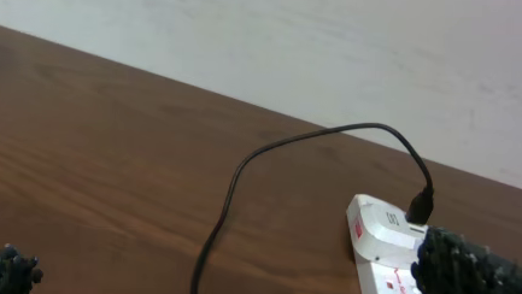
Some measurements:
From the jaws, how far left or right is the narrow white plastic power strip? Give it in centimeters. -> Close to 14.2 cm right.
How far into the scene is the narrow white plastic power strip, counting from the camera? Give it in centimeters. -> It's about 31.7 cm away.
